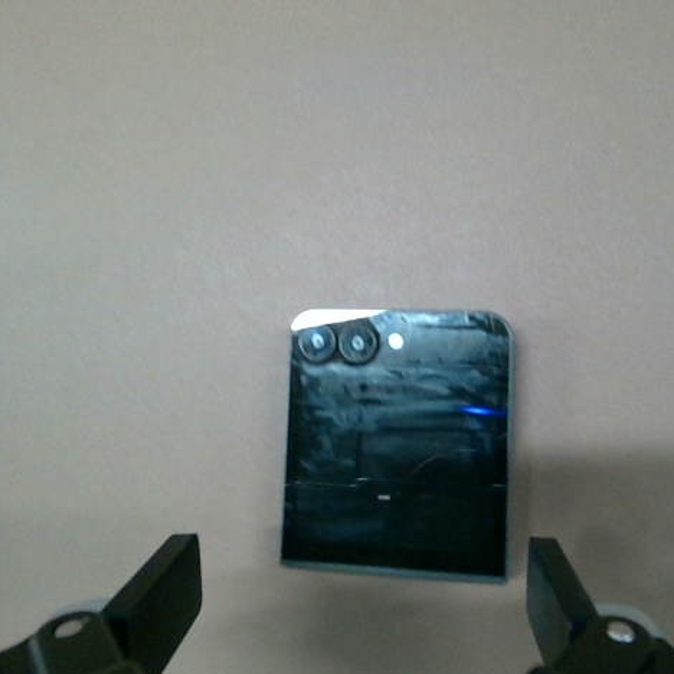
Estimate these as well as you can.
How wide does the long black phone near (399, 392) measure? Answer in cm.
7.2 cm
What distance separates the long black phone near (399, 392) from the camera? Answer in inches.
7.1 in
